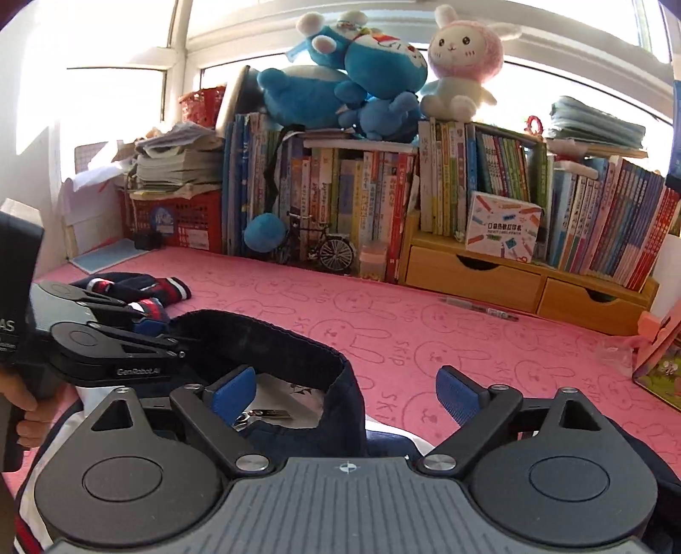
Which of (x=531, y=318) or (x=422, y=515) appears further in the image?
(x=531, y=318)

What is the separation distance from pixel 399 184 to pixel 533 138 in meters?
0.263

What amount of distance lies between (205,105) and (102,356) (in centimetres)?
61.2

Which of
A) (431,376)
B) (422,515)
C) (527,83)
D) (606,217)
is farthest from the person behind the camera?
(527,83)

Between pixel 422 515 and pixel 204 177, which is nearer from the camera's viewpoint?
pixel 422 515

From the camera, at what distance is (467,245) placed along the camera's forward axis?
48.6 cm

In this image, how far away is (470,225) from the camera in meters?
0.473

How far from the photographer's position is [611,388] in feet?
1.035

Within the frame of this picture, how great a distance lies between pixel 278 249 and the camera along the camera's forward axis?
0.607 metres

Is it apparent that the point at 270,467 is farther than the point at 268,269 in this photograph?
No

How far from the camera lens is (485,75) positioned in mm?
442

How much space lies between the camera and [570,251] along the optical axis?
1.458 ft

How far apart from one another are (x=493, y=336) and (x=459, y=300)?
9.5cm

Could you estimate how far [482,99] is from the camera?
0.451 m

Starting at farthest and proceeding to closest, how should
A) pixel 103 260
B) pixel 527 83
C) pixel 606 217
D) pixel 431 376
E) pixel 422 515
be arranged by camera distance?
pixel 103 260 > pixel 527 83 > pixel 606 217 > pixel 431 376 > pixel 422 515

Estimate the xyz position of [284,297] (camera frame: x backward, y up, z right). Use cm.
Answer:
(-48.9, -0.6, -9.9)

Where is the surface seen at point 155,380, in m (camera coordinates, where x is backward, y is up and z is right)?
(-0.163, -0.052, -0.116)

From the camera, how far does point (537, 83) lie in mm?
487

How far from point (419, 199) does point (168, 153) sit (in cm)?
52.7

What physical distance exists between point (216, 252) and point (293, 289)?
0.764ft

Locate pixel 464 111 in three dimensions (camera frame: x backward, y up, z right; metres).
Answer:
(-0.453, 0.308, 0.197)

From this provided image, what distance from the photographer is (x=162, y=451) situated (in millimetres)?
54

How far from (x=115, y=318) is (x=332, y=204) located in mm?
452
